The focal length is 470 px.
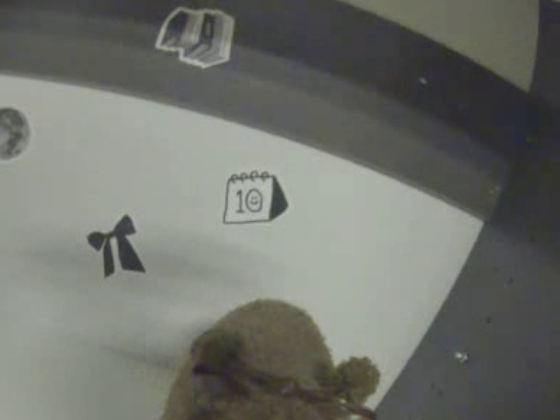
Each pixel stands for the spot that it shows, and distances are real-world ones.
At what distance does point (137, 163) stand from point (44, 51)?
0.108 m

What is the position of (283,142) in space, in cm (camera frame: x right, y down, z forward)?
(0.4, -4.9, 29.2)

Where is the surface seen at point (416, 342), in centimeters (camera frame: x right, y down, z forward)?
(10.9, 10.4, 33.2)

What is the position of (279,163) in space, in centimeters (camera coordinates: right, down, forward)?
(0.1, -3.3, 29.4)

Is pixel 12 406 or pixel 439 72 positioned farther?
pixel 439 72

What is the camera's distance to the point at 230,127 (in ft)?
0.939

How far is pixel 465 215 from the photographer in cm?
31.5

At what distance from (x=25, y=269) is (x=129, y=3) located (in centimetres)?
22.2

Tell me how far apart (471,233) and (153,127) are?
22.9 cm

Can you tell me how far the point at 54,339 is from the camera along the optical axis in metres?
0.294

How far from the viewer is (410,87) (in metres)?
0.295

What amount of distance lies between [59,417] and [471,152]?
334 mm

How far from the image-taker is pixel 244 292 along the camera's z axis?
1.009 ft

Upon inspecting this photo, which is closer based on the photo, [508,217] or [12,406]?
[12,406]

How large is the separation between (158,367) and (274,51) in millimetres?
264

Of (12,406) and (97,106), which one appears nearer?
(12,406)

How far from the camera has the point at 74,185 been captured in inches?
11.02

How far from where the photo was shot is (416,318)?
327 mm

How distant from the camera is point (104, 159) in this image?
0.279 meters

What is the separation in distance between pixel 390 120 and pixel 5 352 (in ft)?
1.029

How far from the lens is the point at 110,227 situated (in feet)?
0.945
